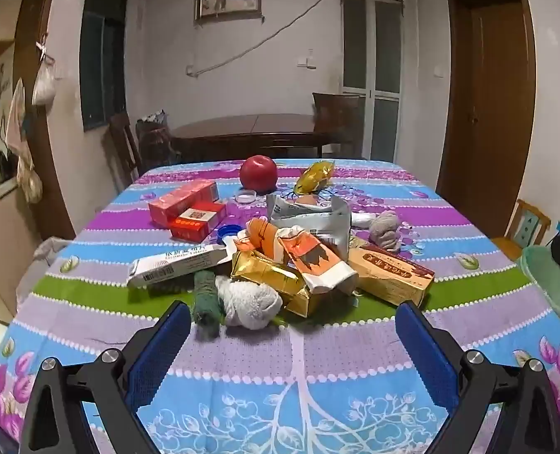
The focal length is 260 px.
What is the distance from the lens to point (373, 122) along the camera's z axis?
2.19 m

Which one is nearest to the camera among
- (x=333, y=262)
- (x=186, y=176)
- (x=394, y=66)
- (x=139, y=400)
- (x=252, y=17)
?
(x=139, y=400)

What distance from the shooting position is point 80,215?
1175mm

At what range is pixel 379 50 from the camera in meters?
1.82

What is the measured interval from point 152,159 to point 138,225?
1.81 meters

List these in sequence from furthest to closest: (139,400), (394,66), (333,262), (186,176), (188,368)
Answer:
(394,66) > (186,176) > (333,262) > (188,368) > (139,400)

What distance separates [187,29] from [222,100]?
2.640ft

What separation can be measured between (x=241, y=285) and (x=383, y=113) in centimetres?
245.5

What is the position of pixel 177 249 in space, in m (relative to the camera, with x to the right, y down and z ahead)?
(-0.145, 0.032, 0.341)

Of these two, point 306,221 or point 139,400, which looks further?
point 306,221

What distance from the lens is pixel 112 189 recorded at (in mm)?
1548

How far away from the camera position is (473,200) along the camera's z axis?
5.279ft

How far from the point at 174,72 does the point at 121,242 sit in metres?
2.14

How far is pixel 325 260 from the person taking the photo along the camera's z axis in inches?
9.57

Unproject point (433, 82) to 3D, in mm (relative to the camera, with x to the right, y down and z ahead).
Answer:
(1319, -1269, 1658)

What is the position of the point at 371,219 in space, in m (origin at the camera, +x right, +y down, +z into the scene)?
(0.138, -0.011, 0.369)

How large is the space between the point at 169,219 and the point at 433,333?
1.288 ft

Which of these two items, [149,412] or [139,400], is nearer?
[139,400]

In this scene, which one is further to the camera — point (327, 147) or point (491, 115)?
point (327, 147)

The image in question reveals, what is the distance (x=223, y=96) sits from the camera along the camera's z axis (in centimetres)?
197.9

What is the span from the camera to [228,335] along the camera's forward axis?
221 mm

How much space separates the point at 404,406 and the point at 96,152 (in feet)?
6.20

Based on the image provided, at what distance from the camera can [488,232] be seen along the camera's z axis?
4.763ft
